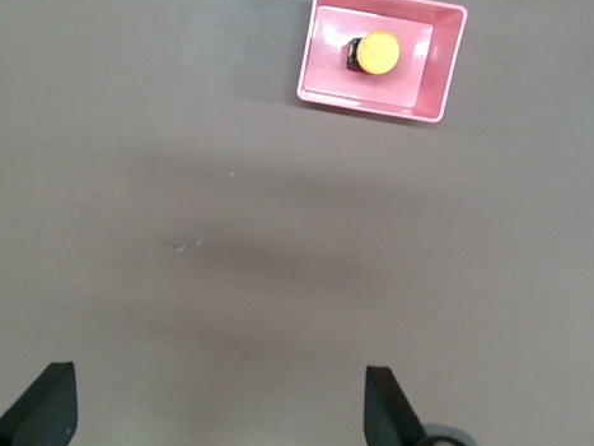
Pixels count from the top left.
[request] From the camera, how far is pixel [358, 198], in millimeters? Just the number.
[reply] 576
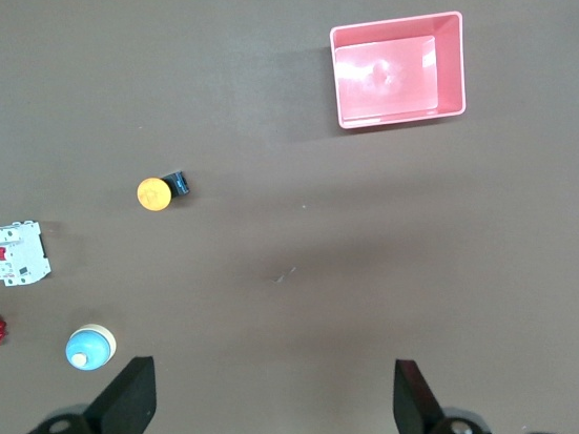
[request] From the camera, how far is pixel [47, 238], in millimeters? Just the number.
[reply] 574
